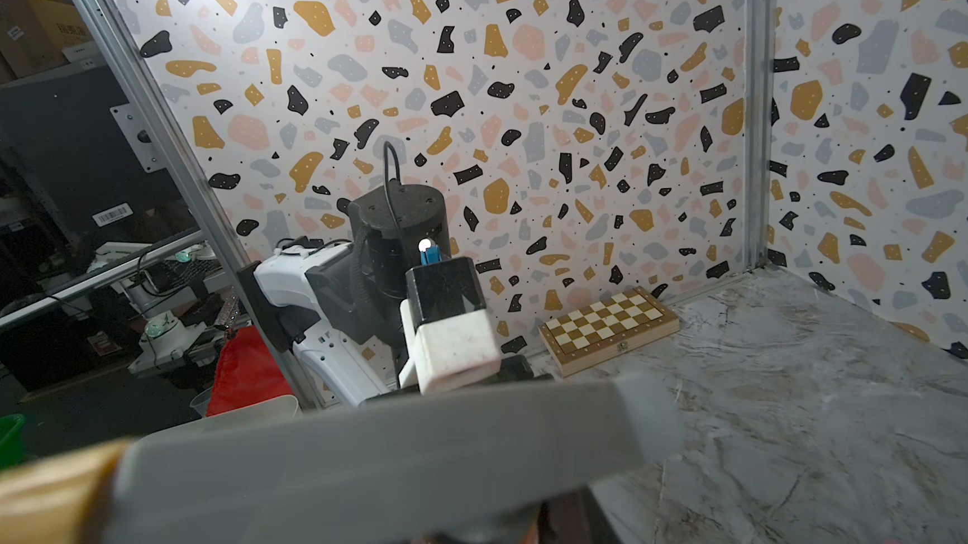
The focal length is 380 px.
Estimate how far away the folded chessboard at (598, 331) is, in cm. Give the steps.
Real span ≈ 24.5 cm
Opposite edges: (550, 351), (665, 305)
Span in the image = √((665 − 550)² + (351 − 305)²) = 124 px
Distance from the camera = focal length × real span / span in the image = 380 × 24.5 / 124 = 75.1 cm
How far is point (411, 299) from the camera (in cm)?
16.4
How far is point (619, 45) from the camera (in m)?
0.683
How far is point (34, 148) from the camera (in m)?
0.604
